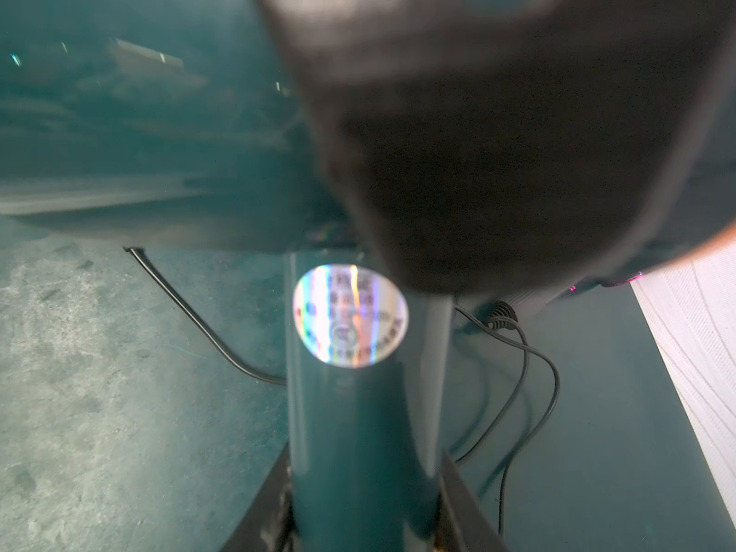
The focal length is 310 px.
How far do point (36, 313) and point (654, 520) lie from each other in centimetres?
62.6

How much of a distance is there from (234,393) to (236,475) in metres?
0.056

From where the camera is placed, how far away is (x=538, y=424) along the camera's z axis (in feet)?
1.125

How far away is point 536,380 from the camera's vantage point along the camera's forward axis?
1.185ft

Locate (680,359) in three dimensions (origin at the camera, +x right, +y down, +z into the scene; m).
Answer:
(0.421, 0.106, 0.435)

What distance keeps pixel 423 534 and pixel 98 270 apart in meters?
0.295

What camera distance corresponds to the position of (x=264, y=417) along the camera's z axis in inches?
10.08

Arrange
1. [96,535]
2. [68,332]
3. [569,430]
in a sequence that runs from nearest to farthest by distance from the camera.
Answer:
[96,535]
[68,332]
[569,430]

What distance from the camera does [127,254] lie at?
25.4cm

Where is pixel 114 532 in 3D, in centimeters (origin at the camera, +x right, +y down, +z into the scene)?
(-17.1, 16.0, 20.6)

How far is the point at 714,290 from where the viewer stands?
39.8 cm

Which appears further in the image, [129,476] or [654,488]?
[654,488]

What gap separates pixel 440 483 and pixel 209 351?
0.237 m

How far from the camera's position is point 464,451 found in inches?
12.09

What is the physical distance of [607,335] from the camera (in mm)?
422

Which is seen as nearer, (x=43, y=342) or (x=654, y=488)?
(x=43, y=342)

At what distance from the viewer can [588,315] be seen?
0.420 m
